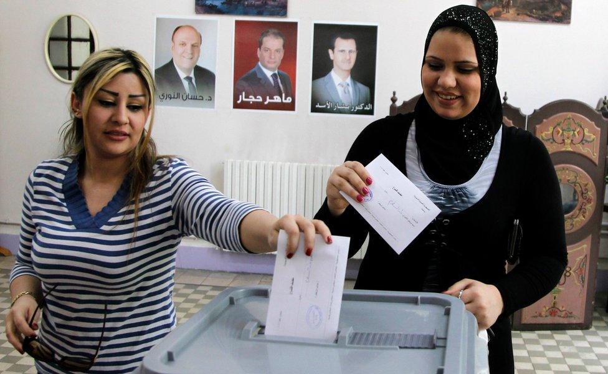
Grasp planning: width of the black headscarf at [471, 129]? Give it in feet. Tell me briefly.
Around 0.6 ft, I'd say.
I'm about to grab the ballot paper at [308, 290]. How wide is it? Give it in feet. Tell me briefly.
Maybe 0.4 ft.
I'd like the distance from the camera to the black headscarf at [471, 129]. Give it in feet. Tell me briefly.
Somewhere near 7.0 ft.
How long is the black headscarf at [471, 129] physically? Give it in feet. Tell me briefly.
I'd guess 1.2 ft.
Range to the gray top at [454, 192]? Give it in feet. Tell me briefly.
Around 6.8 ft.
